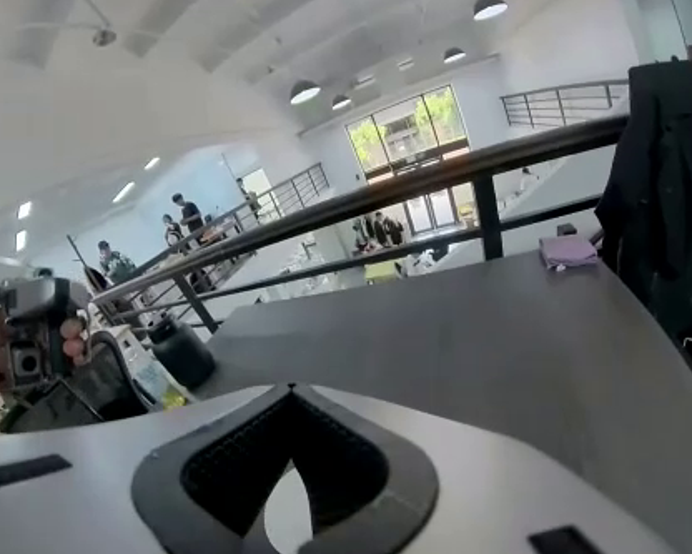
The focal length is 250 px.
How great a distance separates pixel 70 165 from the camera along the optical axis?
144.7 centimetres

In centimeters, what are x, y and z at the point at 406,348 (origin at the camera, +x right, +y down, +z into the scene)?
(13.3, 15.3, 54.2)

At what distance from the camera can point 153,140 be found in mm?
2347

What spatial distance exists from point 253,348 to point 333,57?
19.442 ft

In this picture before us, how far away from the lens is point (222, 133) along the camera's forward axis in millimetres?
3442

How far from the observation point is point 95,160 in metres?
1.694

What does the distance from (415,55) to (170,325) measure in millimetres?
6849

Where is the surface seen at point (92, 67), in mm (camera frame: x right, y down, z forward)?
(-2771, -2479, 1419)

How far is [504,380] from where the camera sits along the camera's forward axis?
0.395m

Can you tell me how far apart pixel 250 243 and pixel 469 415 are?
0.890 metres

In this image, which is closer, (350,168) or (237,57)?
(237,57)

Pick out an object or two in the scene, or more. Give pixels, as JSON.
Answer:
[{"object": "dark jacket", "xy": [684, 178]}]

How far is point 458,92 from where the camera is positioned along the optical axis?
201.81 inches

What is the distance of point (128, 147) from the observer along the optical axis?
2.043m

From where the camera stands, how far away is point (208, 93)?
313.5 centimetres

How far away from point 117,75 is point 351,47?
14.343 ft

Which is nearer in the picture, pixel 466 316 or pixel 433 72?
pixel 466 316

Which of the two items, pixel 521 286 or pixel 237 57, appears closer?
pixel 521 286
